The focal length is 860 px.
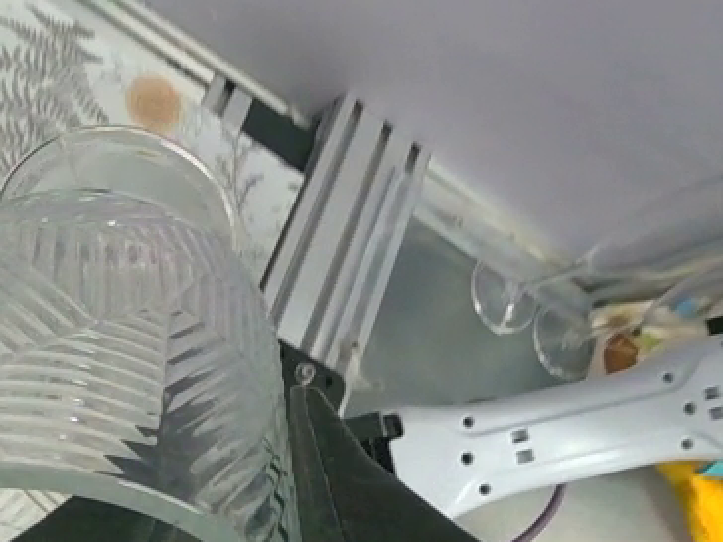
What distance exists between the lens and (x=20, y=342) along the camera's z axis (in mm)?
109

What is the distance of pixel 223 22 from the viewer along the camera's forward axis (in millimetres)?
657

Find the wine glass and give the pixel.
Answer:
(76,382)

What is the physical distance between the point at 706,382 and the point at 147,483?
42.5cm

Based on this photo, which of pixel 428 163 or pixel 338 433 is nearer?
pixel 338 433

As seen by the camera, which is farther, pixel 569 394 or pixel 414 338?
pixel 414 338

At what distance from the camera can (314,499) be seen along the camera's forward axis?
0.306 feet

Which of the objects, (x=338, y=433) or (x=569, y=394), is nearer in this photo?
(x=338, y=433)

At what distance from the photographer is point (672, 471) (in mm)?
751

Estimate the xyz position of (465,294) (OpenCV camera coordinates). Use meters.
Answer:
(0.082, 0.020, 0.705)

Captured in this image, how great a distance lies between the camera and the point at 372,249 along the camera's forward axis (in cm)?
65.5

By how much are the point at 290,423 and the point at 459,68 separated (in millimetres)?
542

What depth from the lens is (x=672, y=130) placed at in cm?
62.9

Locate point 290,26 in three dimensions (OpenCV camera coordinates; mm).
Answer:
(-54, -183, 643)

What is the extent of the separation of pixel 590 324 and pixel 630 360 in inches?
2.17

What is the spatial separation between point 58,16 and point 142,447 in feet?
1.688

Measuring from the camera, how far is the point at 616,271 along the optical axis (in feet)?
2.511

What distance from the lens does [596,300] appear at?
30.94 inches
